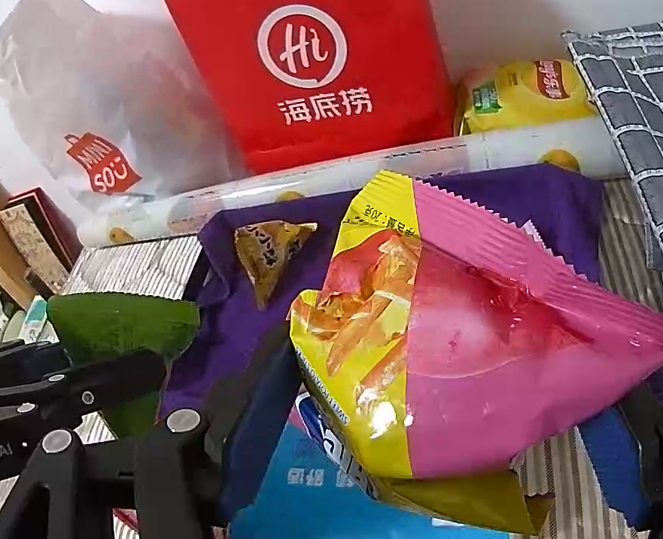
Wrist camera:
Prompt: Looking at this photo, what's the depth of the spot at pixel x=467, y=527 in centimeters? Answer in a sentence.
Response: I'd estimate 19.2 centimeters.

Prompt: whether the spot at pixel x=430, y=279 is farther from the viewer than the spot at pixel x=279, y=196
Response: no

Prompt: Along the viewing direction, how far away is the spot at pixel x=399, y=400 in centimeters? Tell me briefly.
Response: Estimated at 8.2 centimeters.

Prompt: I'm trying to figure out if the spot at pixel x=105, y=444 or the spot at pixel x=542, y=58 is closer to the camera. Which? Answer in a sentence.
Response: The spot at pixel x=105, y=444 is the nearer one.

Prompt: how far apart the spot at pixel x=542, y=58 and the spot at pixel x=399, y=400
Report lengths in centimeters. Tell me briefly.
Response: Around 49.4 centimeters, point to point.

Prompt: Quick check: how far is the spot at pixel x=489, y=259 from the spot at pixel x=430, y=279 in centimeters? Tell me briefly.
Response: About 1.3 centimeters.

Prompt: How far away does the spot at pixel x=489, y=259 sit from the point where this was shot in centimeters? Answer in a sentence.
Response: It's about 9.0 centimeters away.

